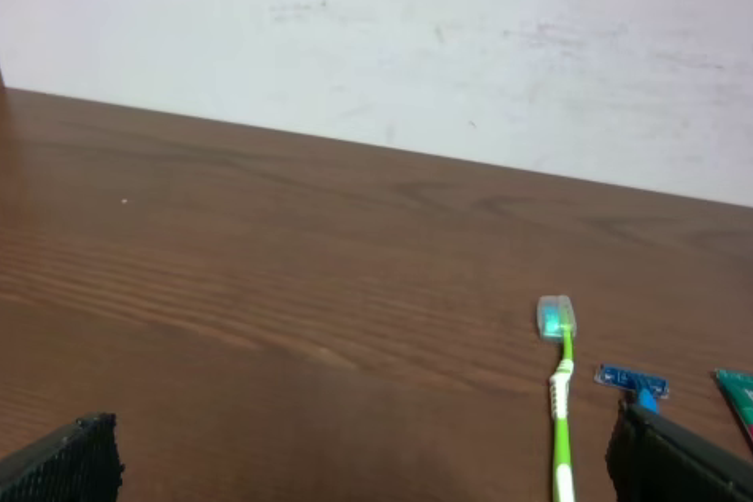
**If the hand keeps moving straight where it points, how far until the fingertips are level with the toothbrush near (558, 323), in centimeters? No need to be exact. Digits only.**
23

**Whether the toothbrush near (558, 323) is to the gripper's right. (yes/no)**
Yes.

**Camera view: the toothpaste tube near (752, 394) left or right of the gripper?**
right

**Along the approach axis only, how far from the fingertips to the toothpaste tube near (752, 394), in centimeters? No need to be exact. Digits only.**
17

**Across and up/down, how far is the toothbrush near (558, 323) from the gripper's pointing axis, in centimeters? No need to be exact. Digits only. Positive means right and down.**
[14, 13]

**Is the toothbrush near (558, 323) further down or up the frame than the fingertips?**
Up.

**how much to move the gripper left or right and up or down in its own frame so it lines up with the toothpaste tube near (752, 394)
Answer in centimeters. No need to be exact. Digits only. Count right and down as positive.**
[25, 14]

